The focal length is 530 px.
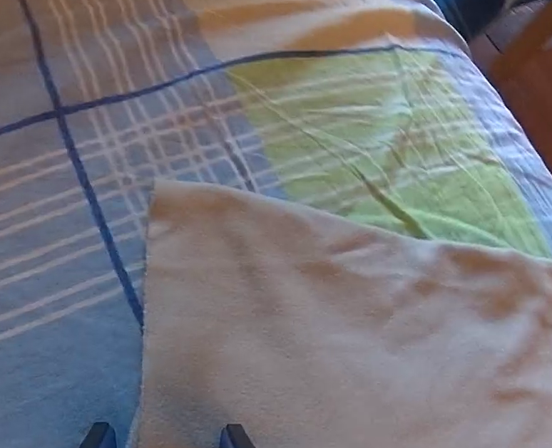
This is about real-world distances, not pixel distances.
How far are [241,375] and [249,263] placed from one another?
0.134 feet

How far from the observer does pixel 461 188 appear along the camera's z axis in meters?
0.248

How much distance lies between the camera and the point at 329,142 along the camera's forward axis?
9.00 inches

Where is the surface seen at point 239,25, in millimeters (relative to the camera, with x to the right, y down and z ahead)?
(-14, -95, 243)

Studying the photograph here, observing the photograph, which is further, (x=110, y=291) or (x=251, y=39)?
(x=251, y=39)

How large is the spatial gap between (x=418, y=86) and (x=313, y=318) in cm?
15.0

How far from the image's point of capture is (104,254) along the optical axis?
174 millimetres

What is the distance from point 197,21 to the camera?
23.5cm

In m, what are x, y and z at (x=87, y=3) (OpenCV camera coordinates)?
(-0.080, -0.105, 0.220)

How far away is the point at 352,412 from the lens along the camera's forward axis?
6.94 inches

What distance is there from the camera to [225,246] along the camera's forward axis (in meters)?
0.188

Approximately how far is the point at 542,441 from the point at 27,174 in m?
0.238

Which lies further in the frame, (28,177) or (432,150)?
(432,150)

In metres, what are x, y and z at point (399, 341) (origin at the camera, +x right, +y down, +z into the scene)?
(0.048, 0.043, 0.196)

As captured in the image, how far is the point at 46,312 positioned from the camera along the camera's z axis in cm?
15.9

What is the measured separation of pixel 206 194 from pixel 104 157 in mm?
40

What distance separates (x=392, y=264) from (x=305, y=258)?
0.124ft

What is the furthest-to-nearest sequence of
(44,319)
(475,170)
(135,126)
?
(475,170), (135,126), (44,319)

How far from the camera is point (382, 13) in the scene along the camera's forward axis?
289 mm

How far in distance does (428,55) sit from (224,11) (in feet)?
0.397

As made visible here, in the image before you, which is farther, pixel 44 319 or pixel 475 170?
pixel 475 170

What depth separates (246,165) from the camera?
0.685 feet

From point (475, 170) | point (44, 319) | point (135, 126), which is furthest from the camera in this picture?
point (475, 170)
